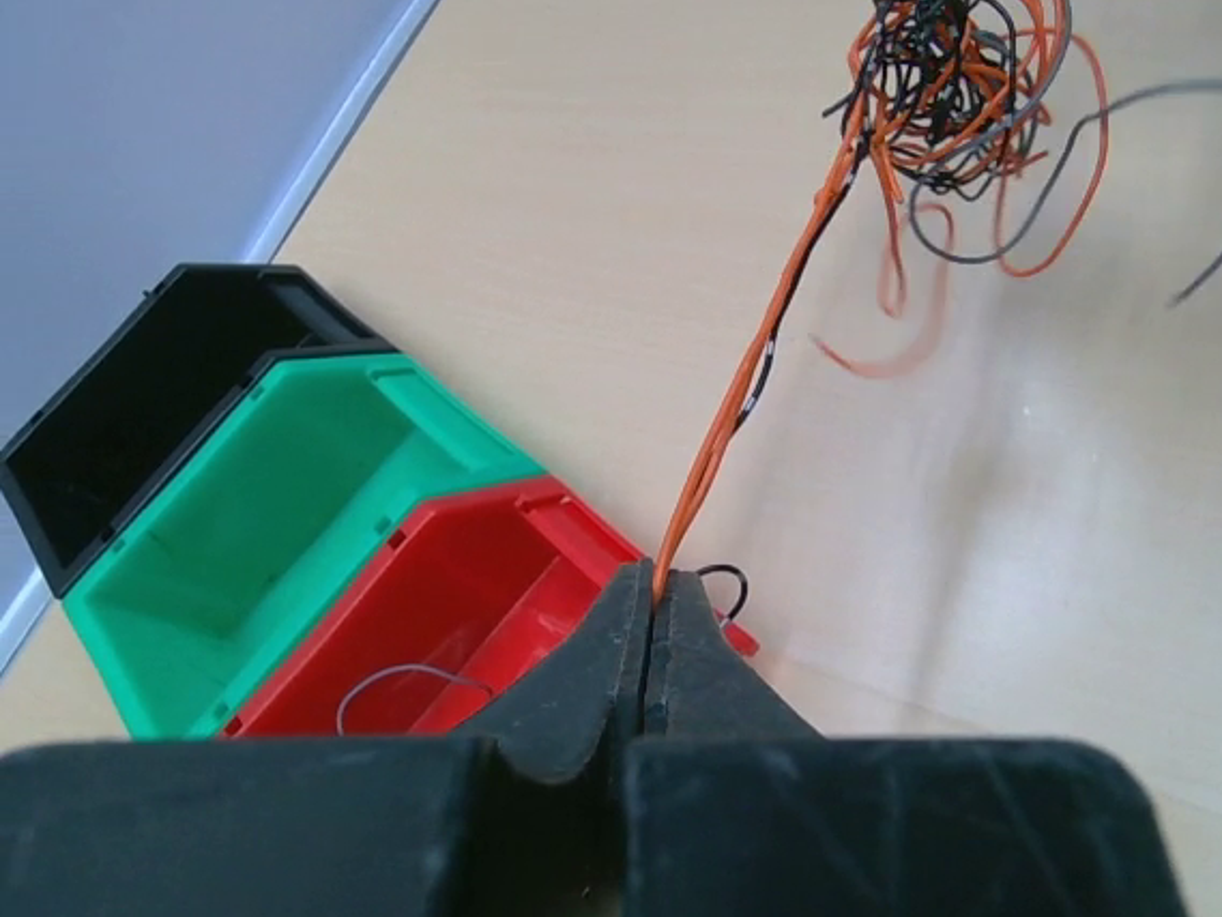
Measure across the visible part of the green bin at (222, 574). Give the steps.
Physical size ≈ 18.1 cm
Edge pixels: (98, 666), (445, 389)
Size in pixels = √((445 − 98)² + (666 − 389)²) = 444 px
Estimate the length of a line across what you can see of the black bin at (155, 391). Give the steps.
Physical size ≈ 18.2 cm
Edge pixels: (13, 510), (316, 283)
Size in pixels = √((316 − 13)² + (510 − 283)²) = 379 px
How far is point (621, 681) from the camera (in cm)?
9.3
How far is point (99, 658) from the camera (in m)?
0.337
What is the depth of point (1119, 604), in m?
0.289
